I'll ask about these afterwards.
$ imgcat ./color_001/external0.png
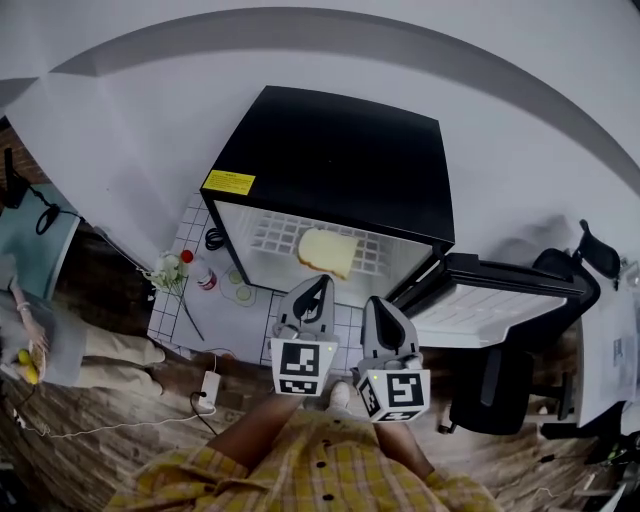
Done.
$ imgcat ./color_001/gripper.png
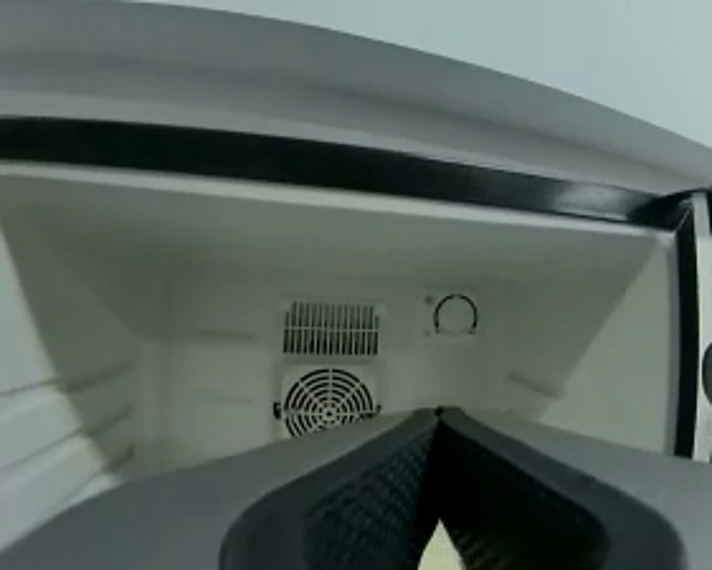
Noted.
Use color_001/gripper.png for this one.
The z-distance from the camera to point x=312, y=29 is 384 millimeters.
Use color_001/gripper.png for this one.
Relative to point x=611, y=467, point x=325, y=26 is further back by 314 millimeters.
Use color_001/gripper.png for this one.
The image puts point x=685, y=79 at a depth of 506 millimeters.
